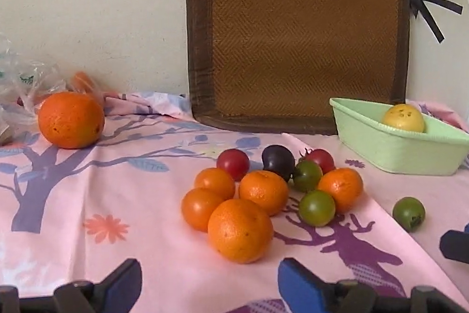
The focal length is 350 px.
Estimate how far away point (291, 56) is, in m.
0.51
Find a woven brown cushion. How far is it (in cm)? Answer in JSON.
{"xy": [296, 14], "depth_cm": 47.9}
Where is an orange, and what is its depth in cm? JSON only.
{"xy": [239, 229], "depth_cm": 20.3}
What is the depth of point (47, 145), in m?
0.35
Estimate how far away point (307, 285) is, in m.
0.11
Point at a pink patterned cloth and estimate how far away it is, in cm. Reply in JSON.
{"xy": [31, 216], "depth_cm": 23.5}
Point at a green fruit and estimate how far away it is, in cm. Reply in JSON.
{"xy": [318, 205], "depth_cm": 25.0}
